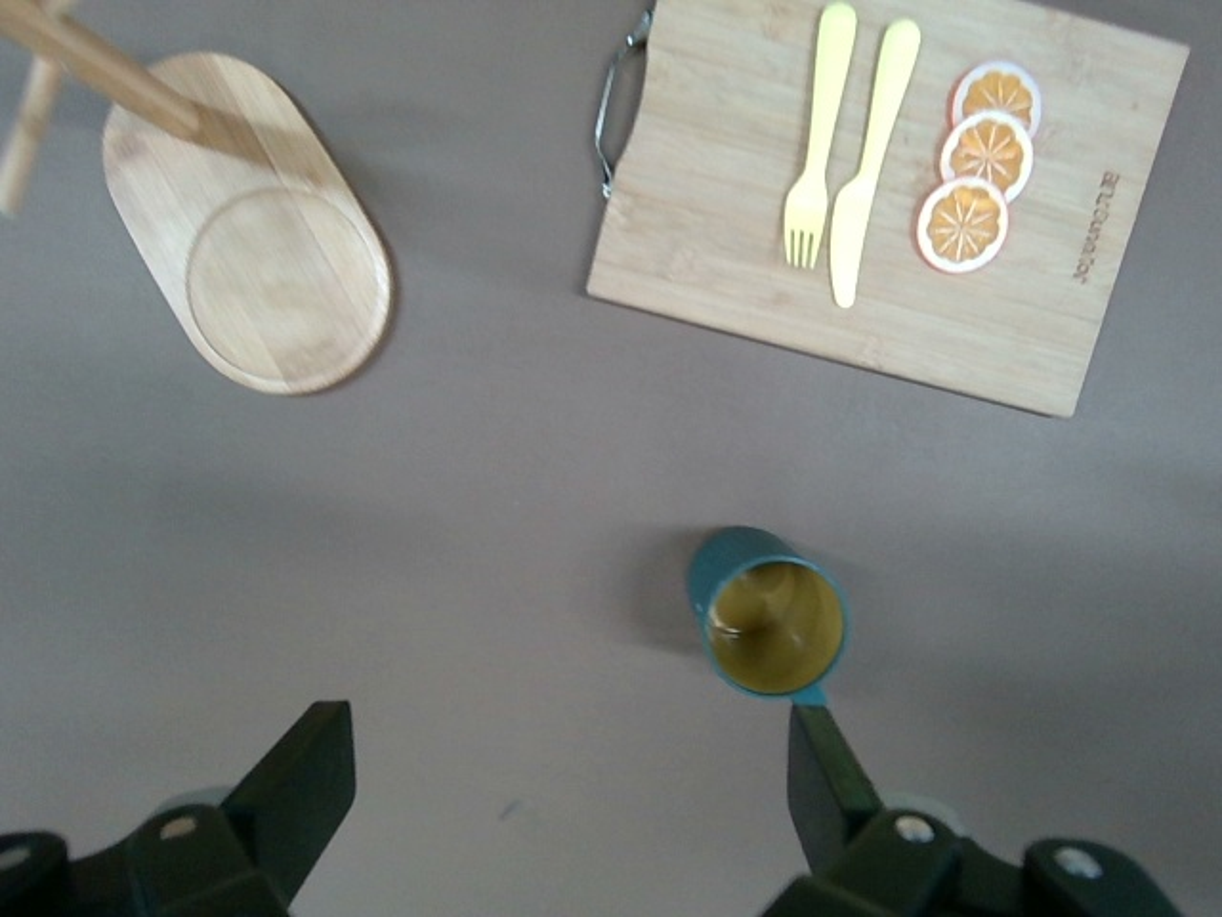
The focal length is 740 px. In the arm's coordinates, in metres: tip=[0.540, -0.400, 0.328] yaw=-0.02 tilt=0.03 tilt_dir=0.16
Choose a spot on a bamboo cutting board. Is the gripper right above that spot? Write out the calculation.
Bamboo cutting board: at (898, 190)
Going straight down, the gripper lands at: (585, 519)
Error right in the picture: about 0.201 m
Error up in the picture: about 0.206 m
Picture right, in the arm's axes = (cos(yaw), sin(yaw)) = (cos(-0.02), sin(-0.02)) = (1.000, -0.020)
Picture up, in the arm's axes = (-sin(yaw), cos(yaw)) = (0.020, 1.000)
Move = error right * picture right + error up * picture up = 0.201 * (1.000, -0.020) + 0.206 * (0.020, 1.000) = (0.205, 0.202) m
Target = tip + move = (0.540, -0.400) + (0.205, 0.202) = (0.745, -0.198) m
Length of the move = sqrt(0.205^2 + 0.202^2) = 0.288 m
Lined up (within 0.02 m)? 0.288 >= 0.02, so no
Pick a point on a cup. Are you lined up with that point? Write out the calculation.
Cup: at (772, 616)
Going straight down, the gripper lands at: (585, 519)
Error right in the picture: about 0.124 m
Error up in the picture: about -0.070 m
Picture right, in the arm's axes = (cos(yaw), sin(yaw)) = (cos(-0.02), sin(-0.02)) = (1.000, -0.020)
Picture up, in the arm's axes = (-sin(yaw), cos(yaw)) = (0.020, 1.000)
Move = error right * picture right + error up * picture up = 0.124 * (1.000, -0.020) + (-0.070) * (0.020, 1.000) = (0.123, -0.072) m
Target = tip + move = (0.540, -0.400) + (0.123, -0.072) = (0.663, -0.472) m
Length of the move = sqrt(0.123^2 + (-0.072)^2) = 0.143 m
Lined up (within 0.02 m)? 0.143 >= 0.02, so no
